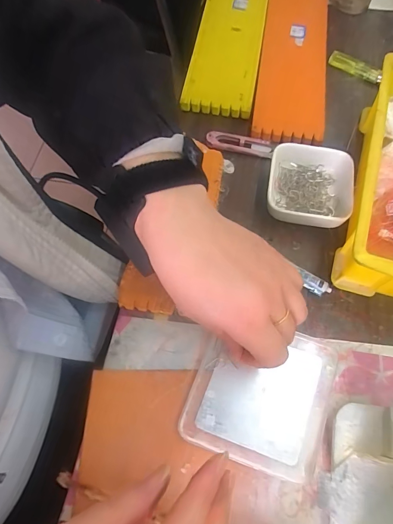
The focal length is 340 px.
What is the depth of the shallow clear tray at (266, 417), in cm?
28.2
